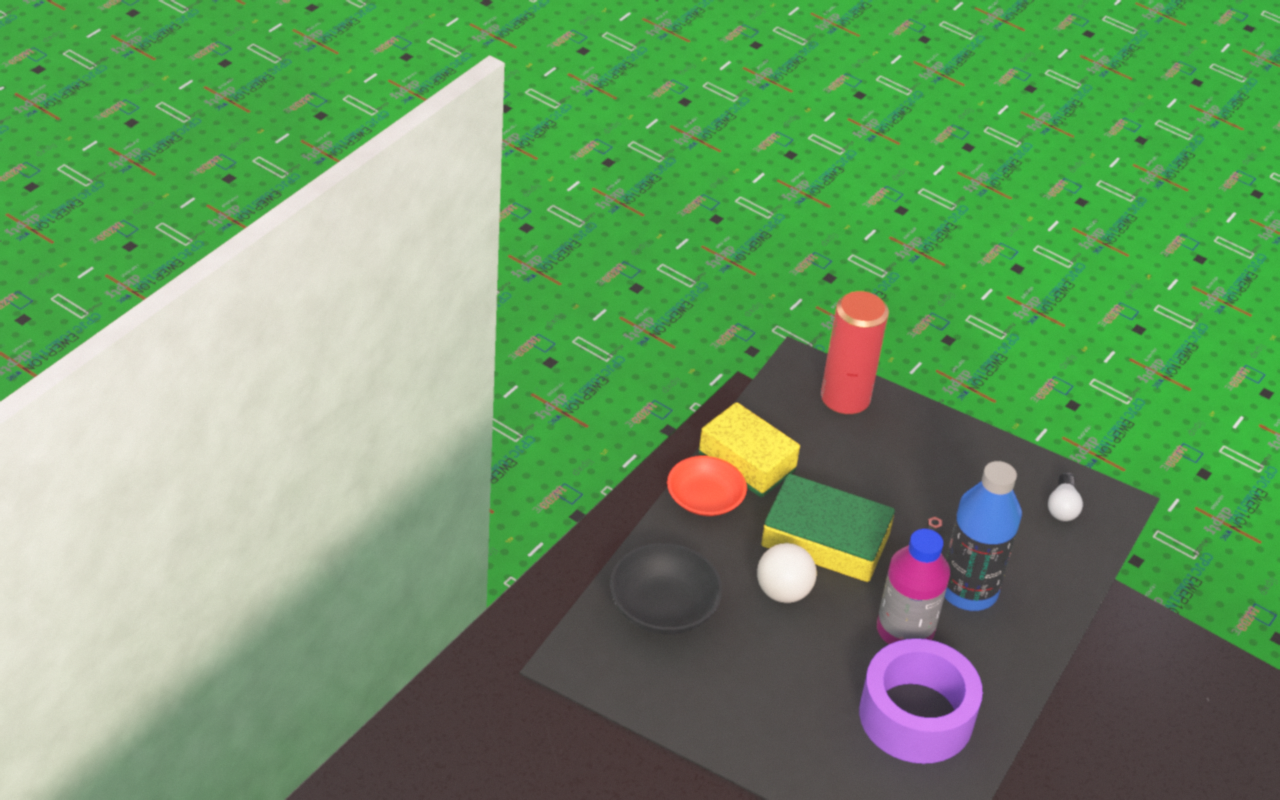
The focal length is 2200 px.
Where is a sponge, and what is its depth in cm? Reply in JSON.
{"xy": [750, 448], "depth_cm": 222.0}
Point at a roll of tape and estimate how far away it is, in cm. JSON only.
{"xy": [928, 672], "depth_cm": 205.7}
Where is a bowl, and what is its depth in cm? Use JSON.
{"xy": [707, 485], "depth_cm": 222.8}
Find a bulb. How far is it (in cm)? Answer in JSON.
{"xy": [1065, 499], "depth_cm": 221.1}
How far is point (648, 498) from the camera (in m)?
2.22
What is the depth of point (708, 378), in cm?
343.6
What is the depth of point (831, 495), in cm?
218.6
